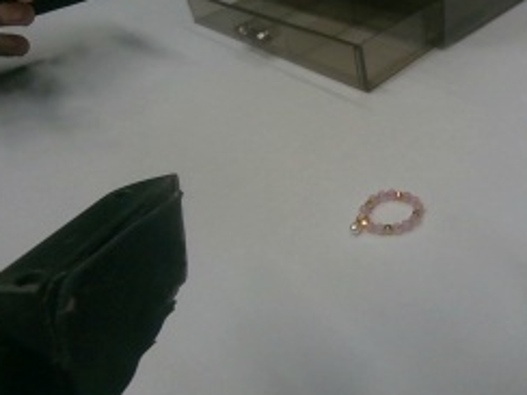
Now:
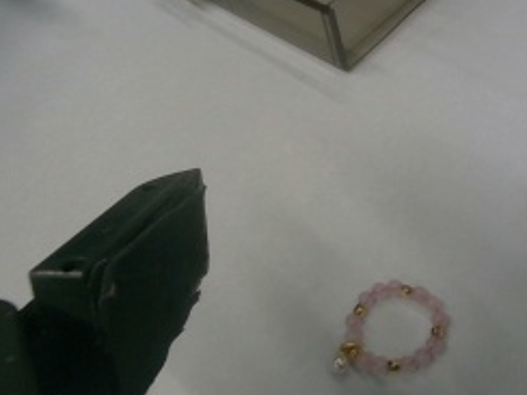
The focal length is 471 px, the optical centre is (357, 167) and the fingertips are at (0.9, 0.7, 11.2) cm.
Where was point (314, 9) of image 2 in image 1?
[349, 46]
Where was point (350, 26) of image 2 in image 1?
[372, 62]
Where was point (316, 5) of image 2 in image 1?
[350, 44]
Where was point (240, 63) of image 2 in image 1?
[294, 89]
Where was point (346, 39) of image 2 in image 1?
[368, 71]
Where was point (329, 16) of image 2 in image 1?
[359, 52]
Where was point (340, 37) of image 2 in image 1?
[365, 67]
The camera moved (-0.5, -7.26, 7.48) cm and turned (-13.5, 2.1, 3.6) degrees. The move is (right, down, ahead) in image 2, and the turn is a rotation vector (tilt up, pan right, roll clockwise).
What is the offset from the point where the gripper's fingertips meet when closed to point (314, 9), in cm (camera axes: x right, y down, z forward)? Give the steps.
Match in image 1: (349, 46)
Lens distortion: small
Corrected for the turn = (349, 46) rotated by (13.5, -2.1, -3.6) degrees = (318, -81)
Shift in y = -81 - 9 = -90 px
Pixels from centre = -81 - 167 = -248 px
Depth = (focal length × move down - pixels from centre × move ahead) / shift = (471 × (-7.26) - (-248) × 7.48) / (-90) = (-3419.46 - (-1855.04)) / (-90) = -1564.42 / (-90) = 17.4 cm
Right of the camera = (x - centre x) × depth / focal length = (314 - 357) × 17.4 / 471 = -1.6 cm
Down from the camera = (y - centre y) × depth / focal length = (9 - 167) × 17.4 / 471 = -5.8 cm
Offset = (right, down, depth) - fingertips = (-1.6, -5.8, 17.4) - (0.9, 0.7, 11.2) = (-2.5, -6.5, 6.2) cm
Between the fingers? no
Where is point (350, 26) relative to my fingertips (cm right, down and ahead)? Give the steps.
Match in image 1: (372, 62)
Lens distortion: small
Corrected for the turn = (372, 62) rotated by (13.5, -2.1, -3.6) degrees = (344, -64)
Shift in y = -64 - 26 = -90 px
Pixels from centre = -64 - 167 = -231 px
Depth = (focal length × move down - pixels from centre × move ahead) / shift = (471 × (-7.26) - (-231) × 7.48) / (-90) = (-3419.46 - (-1727.88)) / (-90) = -1691.58 / (-90) = 18.8 cm
Right of the camera = (x - centre x) × depth / focal length = (350 - 357) × 18.8 / 471 = -0.3 cm
Down from the camera = (y - centre y) × depth / focal length = (26 - 167) × 18.8 / 471 = -5.6 cm
Offset = (right, down, depth) - fingertips = (-0.3, -5.6, 18.8) - (0.9, 0.7, 11.2) = (-1.2, -6.3, 7.6) cm
Between the fingers? no
